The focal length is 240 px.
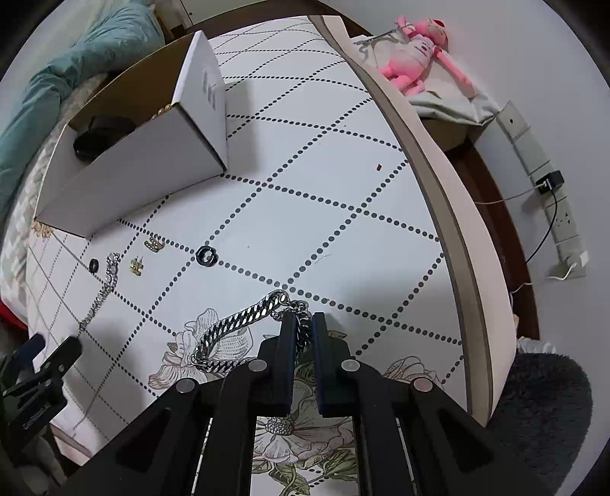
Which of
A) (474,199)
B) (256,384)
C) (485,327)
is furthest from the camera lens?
(474,199)

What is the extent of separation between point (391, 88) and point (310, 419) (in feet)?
0.946

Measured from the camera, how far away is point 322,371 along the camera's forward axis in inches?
3.11

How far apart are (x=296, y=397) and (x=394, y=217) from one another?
0.406 feet

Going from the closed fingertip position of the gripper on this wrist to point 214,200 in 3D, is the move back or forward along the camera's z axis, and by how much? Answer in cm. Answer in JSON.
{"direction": "forward", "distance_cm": 2.3}

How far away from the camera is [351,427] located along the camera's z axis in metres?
0.116

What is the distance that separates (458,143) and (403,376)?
2.243 feet

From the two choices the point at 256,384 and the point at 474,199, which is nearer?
the point at 256,384

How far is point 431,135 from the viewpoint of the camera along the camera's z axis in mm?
461

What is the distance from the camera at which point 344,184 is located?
0.144m

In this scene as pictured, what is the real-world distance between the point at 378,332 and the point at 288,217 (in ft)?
0.285

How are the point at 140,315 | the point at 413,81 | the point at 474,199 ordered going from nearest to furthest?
1. the point at 140,315
2. the point at 413,81
3. the point at 474,199

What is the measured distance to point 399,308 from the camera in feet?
0.416

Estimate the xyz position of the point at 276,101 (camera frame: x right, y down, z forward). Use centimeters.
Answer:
(-2.3, -13.1, 16.4)

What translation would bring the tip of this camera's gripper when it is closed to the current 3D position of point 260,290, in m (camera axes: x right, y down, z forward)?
(-0.027, -0.018, 0.008)

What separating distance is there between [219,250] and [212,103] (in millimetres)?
107

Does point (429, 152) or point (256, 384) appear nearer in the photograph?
point (256, 384)

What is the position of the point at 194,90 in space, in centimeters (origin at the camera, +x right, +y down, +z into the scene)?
(-6.4, -9.8, 10.1)

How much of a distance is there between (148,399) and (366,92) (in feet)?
1.007

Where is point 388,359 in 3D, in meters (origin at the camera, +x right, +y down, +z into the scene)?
(0.049, 0.059, 0.122)

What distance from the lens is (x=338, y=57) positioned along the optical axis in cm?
17.4

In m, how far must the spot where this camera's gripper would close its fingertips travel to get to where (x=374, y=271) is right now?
0.049

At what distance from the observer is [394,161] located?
0.470 feet

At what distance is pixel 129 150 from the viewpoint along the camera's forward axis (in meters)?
0.097

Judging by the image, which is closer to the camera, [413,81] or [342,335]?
[342,335]

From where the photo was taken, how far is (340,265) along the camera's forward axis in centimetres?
13.5

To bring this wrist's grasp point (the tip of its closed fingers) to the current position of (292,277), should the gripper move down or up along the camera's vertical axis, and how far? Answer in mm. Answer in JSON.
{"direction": "up", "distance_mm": 26}
